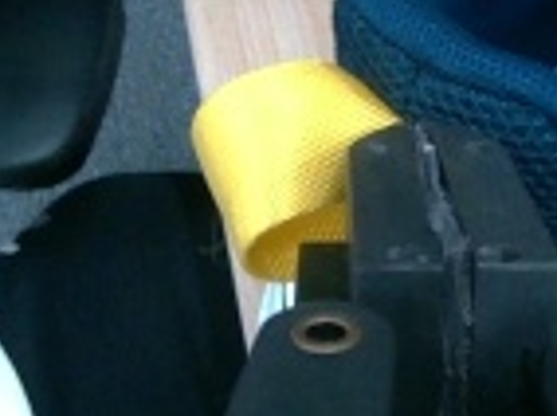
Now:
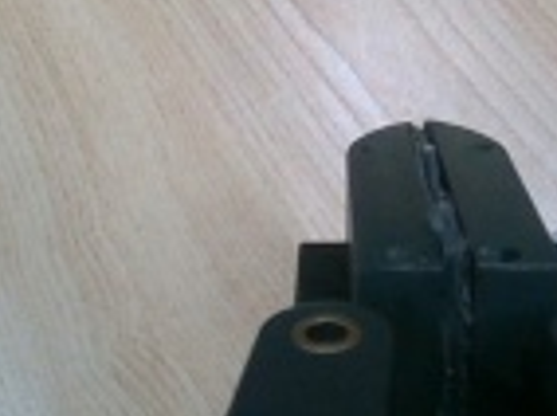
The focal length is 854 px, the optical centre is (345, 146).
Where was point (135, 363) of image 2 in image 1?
out of view
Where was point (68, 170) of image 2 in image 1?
out of view
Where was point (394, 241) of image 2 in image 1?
on the gripper
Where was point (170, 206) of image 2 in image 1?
out of view
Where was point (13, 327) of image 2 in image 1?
out of view
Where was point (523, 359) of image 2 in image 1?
on the gripper
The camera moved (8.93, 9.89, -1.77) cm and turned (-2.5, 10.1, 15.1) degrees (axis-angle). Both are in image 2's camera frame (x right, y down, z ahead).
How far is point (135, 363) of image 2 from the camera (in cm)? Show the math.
In image 1: out of view, so can't triangulate
Depth by eye ≈ 15.0 cm
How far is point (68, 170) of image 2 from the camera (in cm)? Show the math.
In image 1: out of view, so can't triangulate
Depth by eye ≈ 16.9 cm
